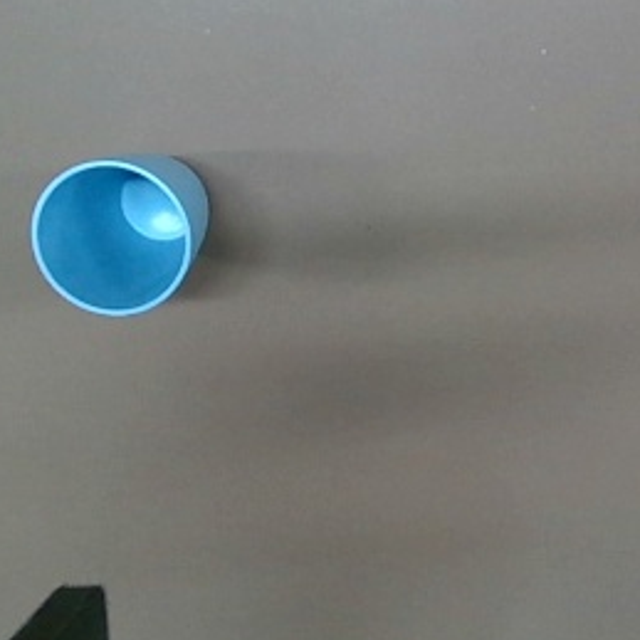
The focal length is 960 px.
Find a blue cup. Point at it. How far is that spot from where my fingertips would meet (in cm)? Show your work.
Where the fingertips would meet: at (394, 605), depth ≈ 16.4 cm
Blue cup: at (119, 221), depth ≈ 56.7 cm
Forward = object depth - fingertip depth = 56.7 - 16.4 = 40.3 cm
Right of the fingertips ≈ -18.8 cm
Down from the fingertips ≈ -7.5 cm
Distance = √(forward² + right² + down²) = √(40.3² + (-18.8)² + (-7.5)²) = 45.1 cm
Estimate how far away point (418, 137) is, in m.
0.58
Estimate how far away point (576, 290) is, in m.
0.61
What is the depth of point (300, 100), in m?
0.57
